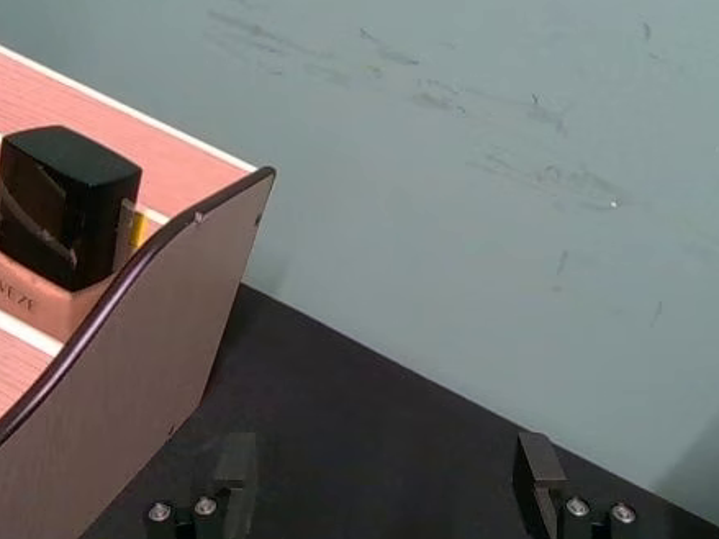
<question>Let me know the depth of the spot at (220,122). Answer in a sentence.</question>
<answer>The spot at (220,122) lies at roughly 42 cm from the camera.</answer>
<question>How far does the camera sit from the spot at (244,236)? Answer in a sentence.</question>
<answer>The estimated depth of the spot at (244,236) from the camera is 28 cm.</answer>
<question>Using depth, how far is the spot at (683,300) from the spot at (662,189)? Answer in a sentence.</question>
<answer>As the crow flies, the spot at (683,300) to the spot at (662,189) is 7 cm.</answer>
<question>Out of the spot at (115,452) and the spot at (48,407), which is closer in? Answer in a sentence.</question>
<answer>Of the spot at (115,452) and the spot at (48,407), the shallower in depth is the spot at (48,407).</answer>
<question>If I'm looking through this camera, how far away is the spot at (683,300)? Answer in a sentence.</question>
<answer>Seen from the camera, the spot at (683,300) lies at a depth of 38 cm.</answer>
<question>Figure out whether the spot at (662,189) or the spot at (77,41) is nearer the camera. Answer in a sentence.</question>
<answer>Comparing the spot at (77,41) and the spot at (662,189), the smaller distance from the camera belongs to the spot at (662,189).</answer>
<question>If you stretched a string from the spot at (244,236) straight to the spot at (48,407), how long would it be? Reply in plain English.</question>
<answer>Straight-line distance, the spot at (244,236) to the spot at (48,407): 12 cm.</answer>
